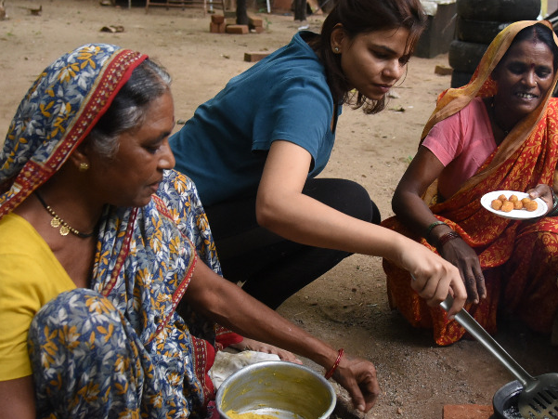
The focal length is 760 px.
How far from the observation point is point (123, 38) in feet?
33.8

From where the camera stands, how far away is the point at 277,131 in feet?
6.91

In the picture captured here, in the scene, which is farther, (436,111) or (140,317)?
(436,111)

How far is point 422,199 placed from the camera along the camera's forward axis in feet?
9.65

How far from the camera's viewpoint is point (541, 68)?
278 centimetres

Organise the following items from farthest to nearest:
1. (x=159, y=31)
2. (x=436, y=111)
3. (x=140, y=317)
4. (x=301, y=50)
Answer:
(x=159, y=31) → (x=436, y=111) → (x=301, y=50) → (x=140, y=317)

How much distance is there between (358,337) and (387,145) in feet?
9.33

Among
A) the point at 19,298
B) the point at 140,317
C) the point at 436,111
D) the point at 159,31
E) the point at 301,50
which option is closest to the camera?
the point at 19,298

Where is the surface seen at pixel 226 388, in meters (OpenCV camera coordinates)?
(-0.14, 0.49, 2.09)

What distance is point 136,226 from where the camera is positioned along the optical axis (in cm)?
181

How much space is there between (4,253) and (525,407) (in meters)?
1.28

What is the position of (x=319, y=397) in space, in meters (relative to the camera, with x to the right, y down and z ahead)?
(0.12, 0.52, 2.14)

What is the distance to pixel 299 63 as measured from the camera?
2326mm

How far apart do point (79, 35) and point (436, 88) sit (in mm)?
5105

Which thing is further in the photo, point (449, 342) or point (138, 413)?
point (449, 342)

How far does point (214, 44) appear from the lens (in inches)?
400

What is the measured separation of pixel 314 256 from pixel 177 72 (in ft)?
18.3

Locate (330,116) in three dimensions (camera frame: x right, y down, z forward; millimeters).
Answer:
(156, -283, 2291)

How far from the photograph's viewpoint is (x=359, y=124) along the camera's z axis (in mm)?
6306

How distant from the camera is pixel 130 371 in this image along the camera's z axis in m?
1.64

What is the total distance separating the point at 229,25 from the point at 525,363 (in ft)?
29.7

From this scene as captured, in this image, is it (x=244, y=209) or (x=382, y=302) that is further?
(x=382, y=302)

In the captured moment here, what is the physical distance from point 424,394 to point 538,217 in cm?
78
